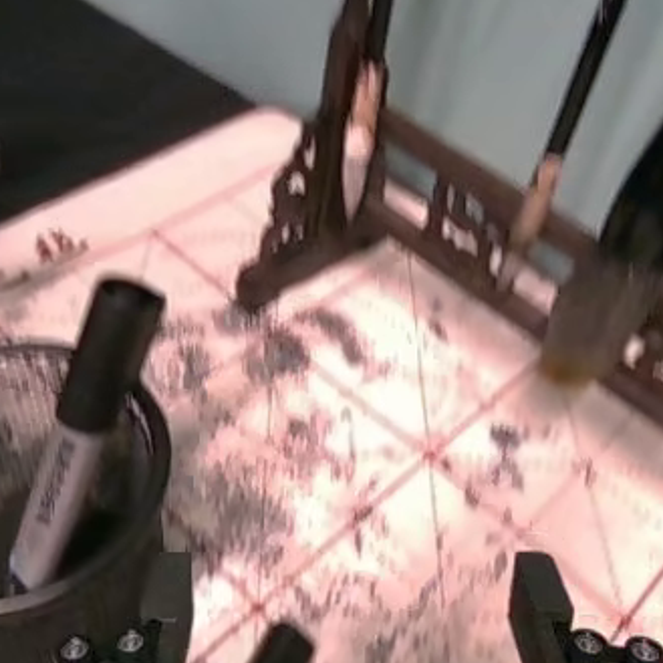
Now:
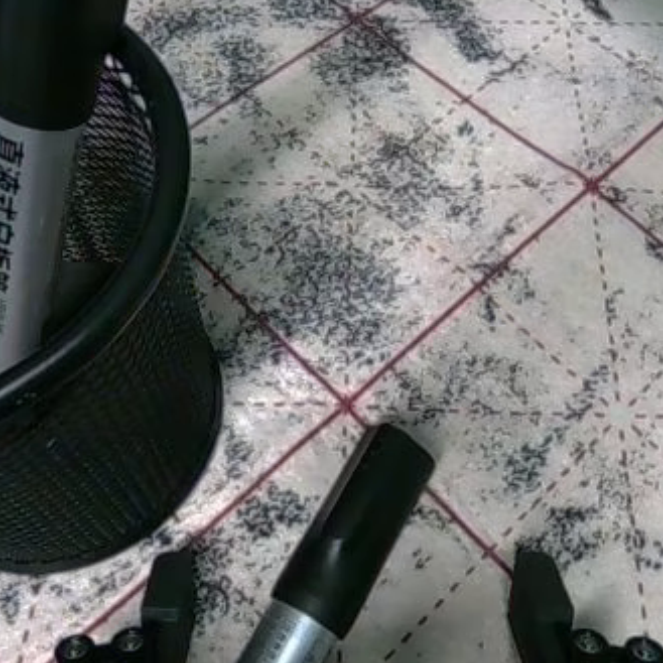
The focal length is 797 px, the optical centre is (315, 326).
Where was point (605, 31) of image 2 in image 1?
[442, 347]
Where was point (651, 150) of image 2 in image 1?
[471, 432]
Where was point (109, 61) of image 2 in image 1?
[127, 395]
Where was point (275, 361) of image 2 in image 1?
[209, 578]
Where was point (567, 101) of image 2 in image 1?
[416, 396]
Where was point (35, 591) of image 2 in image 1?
out of view
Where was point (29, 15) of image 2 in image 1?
[94, 382]
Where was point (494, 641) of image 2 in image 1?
out of view
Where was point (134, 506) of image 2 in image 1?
out of view
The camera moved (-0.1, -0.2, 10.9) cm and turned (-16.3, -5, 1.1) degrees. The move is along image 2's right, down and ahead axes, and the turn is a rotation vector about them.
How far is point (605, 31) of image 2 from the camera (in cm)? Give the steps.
Match in image 1: (442, 347)
Lens distortion: small
Corrected for the turn = (442, 347) rotated by (16.3, 5, -1.1) degrees = (519, 110)
Shift in x = 519 − 605 = -86 px
Pixels from centre = 519 − 315 = 204 px
Depth = (focal length × move right − pixels from centre × move ahead) / shift = (797 × (-0.1) − 204 × 10.9) / (-86) = (-79.7 − 2223.6) / (-86) = -2303.3 / (-86) = 26.8 cm
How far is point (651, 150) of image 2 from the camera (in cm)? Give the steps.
Match in image 1: (471, 432)
Lens distortion: small
Corrected for the turn = (471, 432) rotated by (16.3, 5, -1.1) degrees = (546, 200)
Shift in x = 546 − 651 = -105 px
Pixels from centre = 546 − 315 = 231 px
Depth = (focal length × move right − pixels from centre × move ahead) / shift = (797 × (-0.1) − 231 × 10.9) / (-105) = (-79.7 − 2517.9) / (-105) = -2597.6 / (-105) = 24.7 cm
